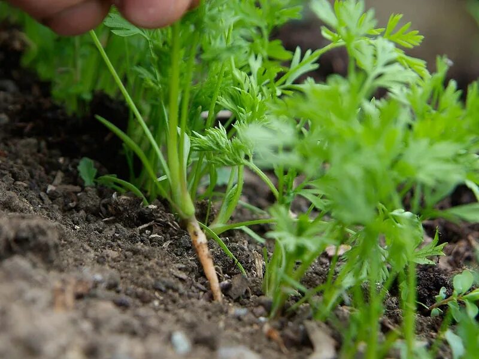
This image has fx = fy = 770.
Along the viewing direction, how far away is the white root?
Approx. 0.211 meters.
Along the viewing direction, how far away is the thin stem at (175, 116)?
Approx. 0.203 meters.
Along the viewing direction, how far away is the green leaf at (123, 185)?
Approx. 0.248 meters.
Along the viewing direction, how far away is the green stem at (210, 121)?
Approx. 0.223 meters.
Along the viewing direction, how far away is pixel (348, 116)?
Approx. 0.174 meters.
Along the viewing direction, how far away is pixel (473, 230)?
Approx. 0.287 meters.
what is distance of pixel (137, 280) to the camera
Approx. 0.199 meters.
